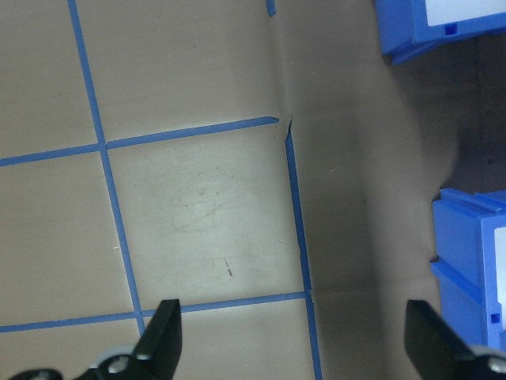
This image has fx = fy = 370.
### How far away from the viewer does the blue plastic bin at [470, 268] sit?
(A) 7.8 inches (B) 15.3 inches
(B)

